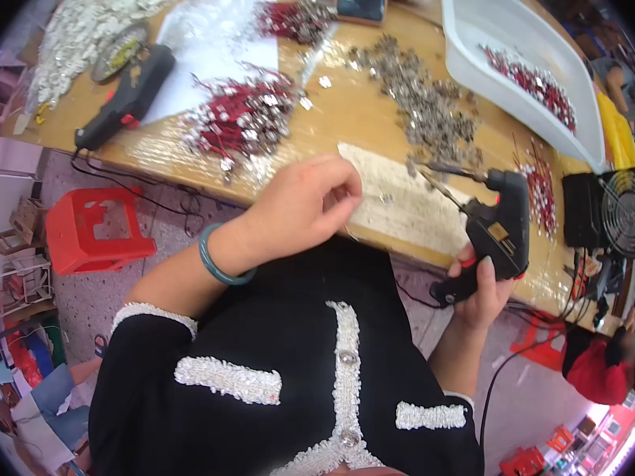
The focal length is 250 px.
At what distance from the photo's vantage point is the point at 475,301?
217 millimetres

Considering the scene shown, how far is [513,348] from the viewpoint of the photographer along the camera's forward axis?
1152 millimetres

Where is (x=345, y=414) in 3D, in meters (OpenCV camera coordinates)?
(0.022, 0.139, 0.155)

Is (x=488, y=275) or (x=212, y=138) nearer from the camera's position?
(x=488, y=275)

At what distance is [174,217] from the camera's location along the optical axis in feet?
3.382

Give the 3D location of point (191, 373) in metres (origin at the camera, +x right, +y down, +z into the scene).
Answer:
(-0.092, 0.098, 0.141)

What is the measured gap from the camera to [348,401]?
0.165m

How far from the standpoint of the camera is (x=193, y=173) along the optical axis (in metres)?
0.260

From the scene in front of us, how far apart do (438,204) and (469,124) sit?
127mm

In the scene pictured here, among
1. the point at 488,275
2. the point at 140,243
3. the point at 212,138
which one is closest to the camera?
the point at 488,275

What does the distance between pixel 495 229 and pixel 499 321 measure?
1.443 metres

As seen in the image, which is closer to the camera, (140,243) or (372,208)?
(372,208)

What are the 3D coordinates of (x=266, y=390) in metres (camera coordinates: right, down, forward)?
(-0.038, 0.111, 0.151)

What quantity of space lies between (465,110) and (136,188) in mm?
1307

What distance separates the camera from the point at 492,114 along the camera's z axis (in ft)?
0.886

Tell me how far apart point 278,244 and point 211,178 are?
0.421ft

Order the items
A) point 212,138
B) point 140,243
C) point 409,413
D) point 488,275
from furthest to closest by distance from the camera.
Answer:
point 140,243
point 212,138
point 488,275
point 409,413

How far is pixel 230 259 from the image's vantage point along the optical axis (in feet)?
0.713

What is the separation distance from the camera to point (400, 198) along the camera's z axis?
271 millimetres

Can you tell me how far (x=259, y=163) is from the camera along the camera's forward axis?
262 mm

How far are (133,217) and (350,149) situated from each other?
1.089 m

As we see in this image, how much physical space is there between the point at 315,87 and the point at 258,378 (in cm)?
30.8
